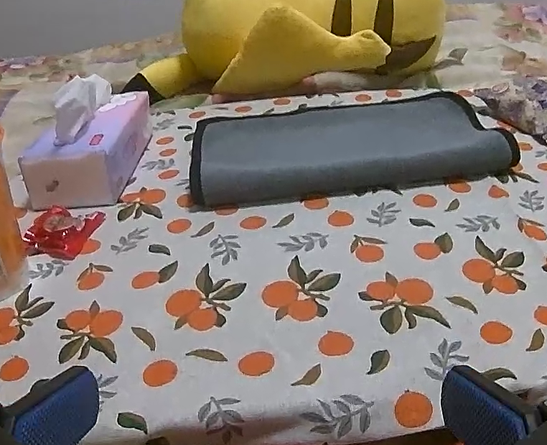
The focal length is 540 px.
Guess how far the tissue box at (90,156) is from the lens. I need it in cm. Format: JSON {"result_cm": 45}
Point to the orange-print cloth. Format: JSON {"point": [305, 296]}
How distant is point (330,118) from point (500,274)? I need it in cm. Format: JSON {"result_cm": 29}
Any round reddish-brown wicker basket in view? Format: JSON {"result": false}
